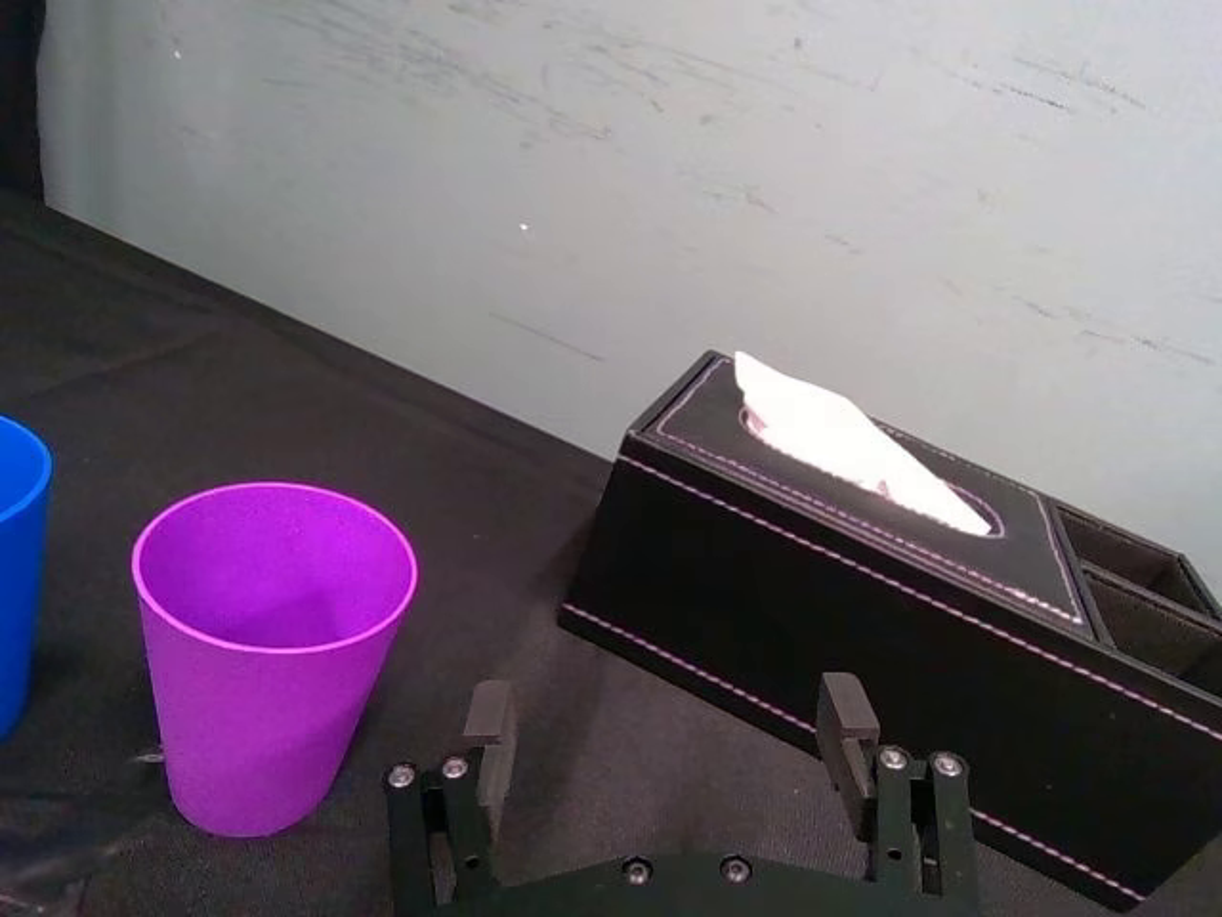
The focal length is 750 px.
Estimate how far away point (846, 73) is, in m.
0.55
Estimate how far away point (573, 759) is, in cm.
26.0
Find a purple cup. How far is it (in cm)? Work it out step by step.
Pixel: (273, 587)
Edges: (259, 484), (315, 806)
Size in pixels = sqrt((315 - 259)**2 + (806 - 484)**2) = 327 px
True size ~ 9.1 cm
Depth = focal length * true size / size in pixels = 750 * 9.1 / 327 = 20.9 cm
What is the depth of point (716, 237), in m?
0.63
